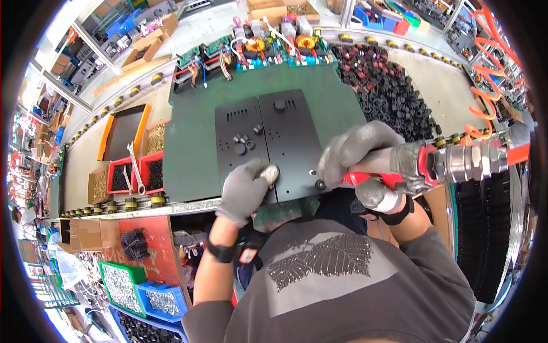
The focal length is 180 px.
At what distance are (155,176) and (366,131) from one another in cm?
61.0

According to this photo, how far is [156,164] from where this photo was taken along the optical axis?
1.655 feet

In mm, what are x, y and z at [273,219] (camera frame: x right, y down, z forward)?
(-3, 306, 1076)

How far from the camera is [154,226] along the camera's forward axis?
1.327ft

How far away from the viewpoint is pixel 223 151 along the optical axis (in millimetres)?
414

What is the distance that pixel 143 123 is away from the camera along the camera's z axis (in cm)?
54.6

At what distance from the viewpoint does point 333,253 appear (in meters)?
0.244

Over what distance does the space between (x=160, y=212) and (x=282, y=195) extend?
1.132 feet

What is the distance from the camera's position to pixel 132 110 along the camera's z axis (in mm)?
614

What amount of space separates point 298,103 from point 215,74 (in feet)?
0.980

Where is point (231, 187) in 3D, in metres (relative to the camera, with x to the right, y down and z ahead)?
(-0.071, 0.028, 0.285)

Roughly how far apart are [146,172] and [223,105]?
0.345 meters

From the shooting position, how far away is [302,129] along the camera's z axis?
1.370ft

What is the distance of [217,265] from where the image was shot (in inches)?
10.48

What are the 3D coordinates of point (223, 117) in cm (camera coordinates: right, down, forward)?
(-13.4, -14.0, 43.5)

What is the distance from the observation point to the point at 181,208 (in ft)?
1.330
